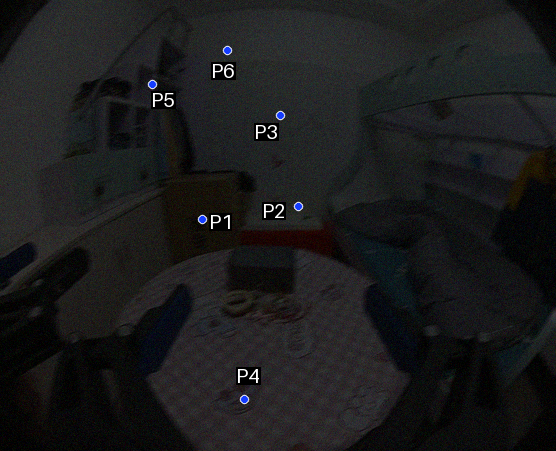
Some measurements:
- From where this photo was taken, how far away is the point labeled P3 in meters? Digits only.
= 1.710
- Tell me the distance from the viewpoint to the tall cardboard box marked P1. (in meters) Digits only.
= 1.270
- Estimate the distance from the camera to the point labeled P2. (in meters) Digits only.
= 2.007
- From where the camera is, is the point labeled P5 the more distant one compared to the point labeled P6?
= No
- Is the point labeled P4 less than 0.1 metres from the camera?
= No
